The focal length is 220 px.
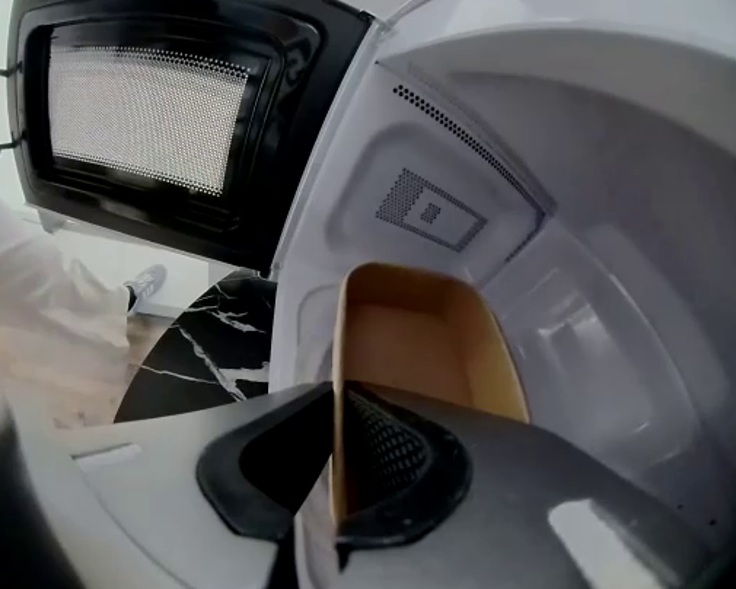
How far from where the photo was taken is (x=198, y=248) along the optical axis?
0.18 metres

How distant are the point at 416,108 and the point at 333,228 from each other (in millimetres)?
117

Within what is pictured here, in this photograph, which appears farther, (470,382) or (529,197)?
(529,197)

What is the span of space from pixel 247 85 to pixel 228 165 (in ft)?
0.21

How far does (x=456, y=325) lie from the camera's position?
16.9 centimetres

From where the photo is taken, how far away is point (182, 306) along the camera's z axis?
0.70 m

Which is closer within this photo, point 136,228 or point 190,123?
point 190,123

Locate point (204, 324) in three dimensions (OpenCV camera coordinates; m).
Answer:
(-0.147, 0.030, 0.168)

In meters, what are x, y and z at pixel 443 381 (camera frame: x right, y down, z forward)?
(0.055, 0.062, 0.153)

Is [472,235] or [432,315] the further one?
[472,235]

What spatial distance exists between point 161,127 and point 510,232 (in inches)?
14.70

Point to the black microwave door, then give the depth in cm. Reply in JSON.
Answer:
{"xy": [163, 110], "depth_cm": 9.2}

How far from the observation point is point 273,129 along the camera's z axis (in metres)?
0.12

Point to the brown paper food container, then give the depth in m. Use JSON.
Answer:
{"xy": [426, 344], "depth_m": 0.161}

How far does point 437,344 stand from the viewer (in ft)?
0.54

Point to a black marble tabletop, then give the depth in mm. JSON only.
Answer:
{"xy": [200, 344], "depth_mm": 156}

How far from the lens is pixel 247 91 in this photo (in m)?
0.10

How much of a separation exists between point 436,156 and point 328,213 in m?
0.10

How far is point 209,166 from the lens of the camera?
5.44 inches

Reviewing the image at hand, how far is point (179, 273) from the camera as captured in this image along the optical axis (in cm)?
67.8
